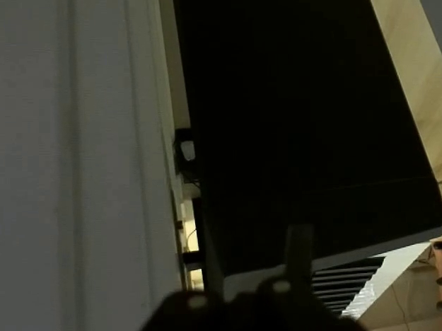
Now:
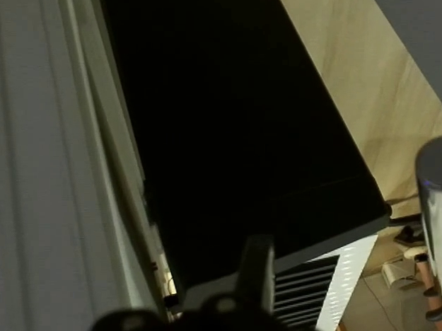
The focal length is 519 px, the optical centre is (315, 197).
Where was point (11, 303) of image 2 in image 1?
[62, 326]
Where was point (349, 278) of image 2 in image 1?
[386, 278]
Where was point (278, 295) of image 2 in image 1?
[314, 286]
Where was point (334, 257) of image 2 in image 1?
[378, 259]
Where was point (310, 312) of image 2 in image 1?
[339, 303]
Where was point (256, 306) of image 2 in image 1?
on the gripper
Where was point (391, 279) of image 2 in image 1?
hidden
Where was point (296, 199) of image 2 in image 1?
[351, 194]
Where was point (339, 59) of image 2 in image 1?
[397, 32]
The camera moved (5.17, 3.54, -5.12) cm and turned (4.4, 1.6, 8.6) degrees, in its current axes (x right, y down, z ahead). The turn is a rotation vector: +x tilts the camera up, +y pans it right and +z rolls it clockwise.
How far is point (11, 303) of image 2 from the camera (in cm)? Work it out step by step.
In image 1: (62, 326)
Lens distortion: small
Corrected for the turn = (62, 326) rotated by (-4.4, -1.6, -8.6) degrees = (63, 411)
Disparity in y = 411 - 303 = 108 px
Pixels from centre = 411 - 197 = 214 px
Depth = (focal length * move down - pixels from centre * move ahead) / disparity = (519 * 3.54 - 214 * (-5.12)) / 108 = (1837.26 - (-1095.68)) / 108 = 2932.94 / 108 = 27.2 cm
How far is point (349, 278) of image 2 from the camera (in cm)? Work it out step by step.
In image 1: (386, 278)
Lens distortion: small
Corrected for the turn = (386, 278) rotated by (-4.4, -1.6, -8.6) degrees = (387, 308)
Disparity in x = 387 - 349 = 38 px
Pixels from centre = 387 - 315 = 72 px
Depth = (focal length * move right - pixels from centre * move ahead) / disparity = (519 * 5.17 - 72 * (-5.12)) / 38 = (2683.23 - (-368.64)) / 38 = 3051.87 / 38 = 80.3 cm
